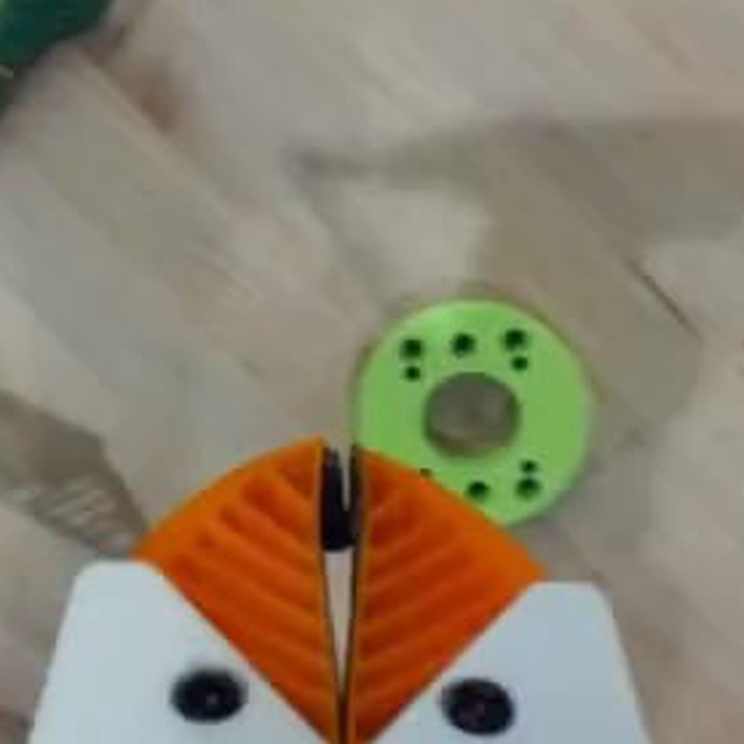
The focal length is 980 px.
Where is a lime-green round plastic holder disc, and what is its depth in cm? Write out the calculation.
Location: (453, 338)
Endpoints: (379, 342), (584, 457)
Span in the image = sqrt((584 - 379)**2 + (457 - 342)**2) = 235 px
Real span ~ 8.9 cm
Distance from the camera = focal length * real span / span in the image = 980 * 8.9 / 235 = 37.1 cm
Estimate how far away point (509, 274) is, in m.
0.373
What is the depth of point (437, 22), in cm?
35.3
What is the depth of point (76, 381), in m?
0.402
